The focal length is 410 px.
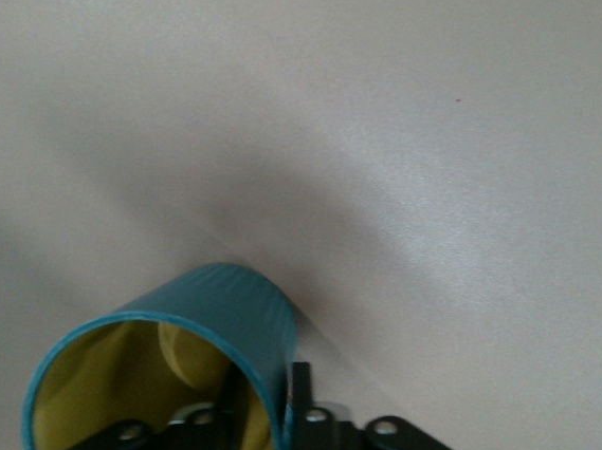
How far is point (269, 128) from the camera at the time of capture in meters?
0.200

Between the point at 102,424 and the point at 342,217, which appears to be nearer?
the point at 102,424

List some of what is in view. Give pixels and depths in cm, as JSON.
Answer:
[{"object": "cup", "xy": [220, 330], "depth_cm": 12.2}]

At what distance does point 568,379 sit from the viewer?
0.199 metres

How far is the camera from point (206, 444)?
0.103m

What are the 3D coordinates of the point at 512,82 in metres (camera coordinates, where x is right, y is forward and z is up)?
(0.097, 0.190, 0.066)

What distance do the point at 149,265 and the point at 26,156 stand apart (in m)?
0.085

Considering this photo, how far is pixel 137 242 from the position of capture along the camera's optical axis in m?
0.209

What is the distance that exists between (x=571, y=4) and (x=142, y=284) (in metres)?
0.243

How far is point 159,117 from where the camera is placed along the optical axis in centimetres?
20.3

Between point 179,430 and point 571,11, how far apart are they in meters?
0.231

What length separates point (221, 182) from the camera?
0.203m

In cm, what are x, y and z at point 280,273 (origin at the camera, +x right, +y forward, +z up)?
(-1.0, 20.5, -2.4)

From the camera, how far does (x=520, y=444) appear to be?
7.99 inches

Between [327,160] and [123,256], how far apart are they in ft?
0.379

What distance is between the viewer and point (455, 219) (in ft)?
0.645

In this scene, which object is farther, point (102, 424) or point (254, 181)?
point (254, 181)
